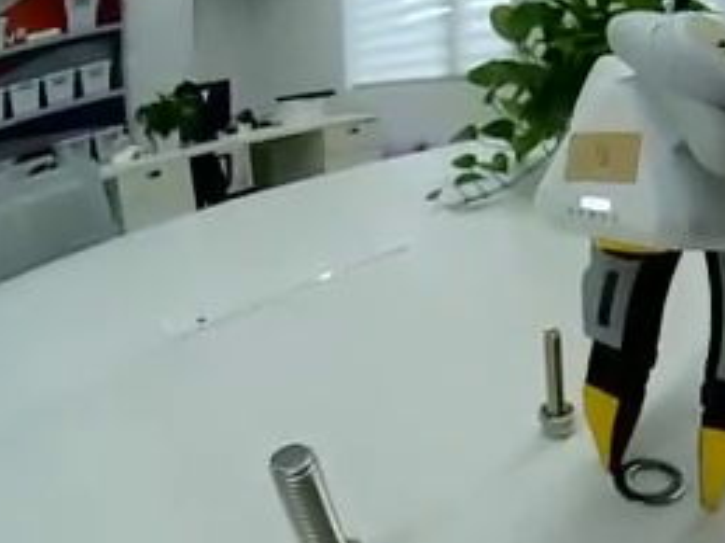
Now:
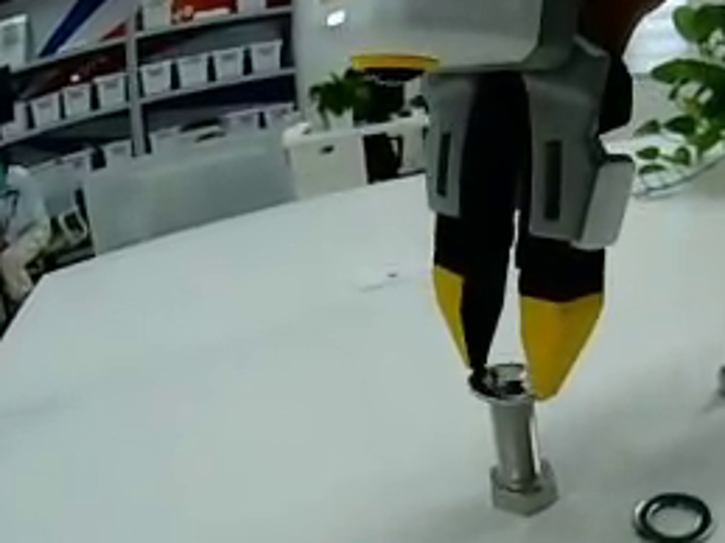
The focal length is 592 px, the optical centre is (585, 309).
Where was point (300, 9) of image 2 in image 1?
[130, 27]
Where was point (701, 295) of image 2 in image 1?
[510, 325]
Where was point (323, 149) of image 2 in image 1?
[150, 174]
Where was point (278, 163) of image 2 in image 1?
[107, 193]
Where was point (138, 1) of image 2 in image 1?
out of view
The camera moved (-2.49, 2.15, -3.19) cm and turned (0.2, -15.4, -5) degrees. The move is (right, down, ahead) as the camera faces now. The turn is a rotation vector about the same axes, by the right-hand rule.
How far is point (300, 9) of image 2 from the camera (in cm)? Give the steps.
In image 1: (130, 27)
Lens distortion: too large to triangulate
Depth by eye ≈ 501.7 cm
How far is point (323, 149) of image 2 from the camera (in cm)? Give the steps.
In image 1: (150, 174)
Lens distortion: too large to triangulate
Depth by eye ≈ 274.8 cm
